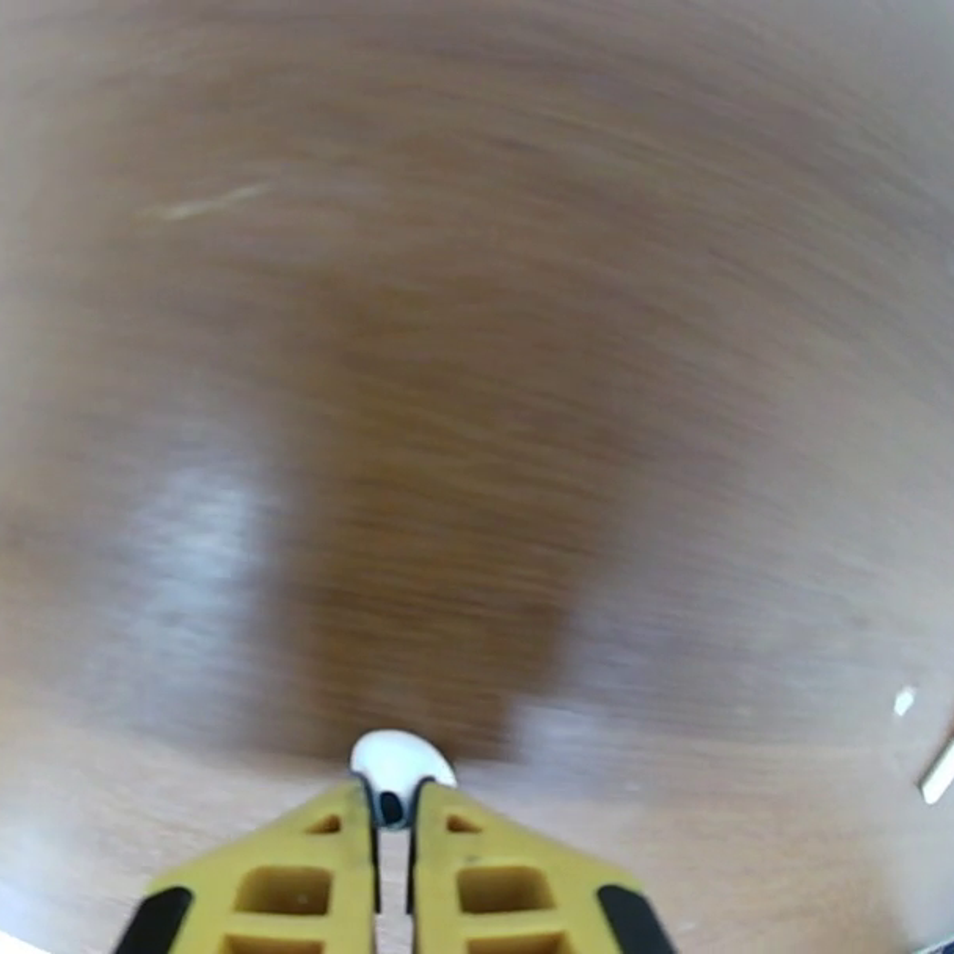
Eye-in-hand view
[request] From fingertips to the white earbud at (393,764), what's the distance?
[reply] about 0.9 cm
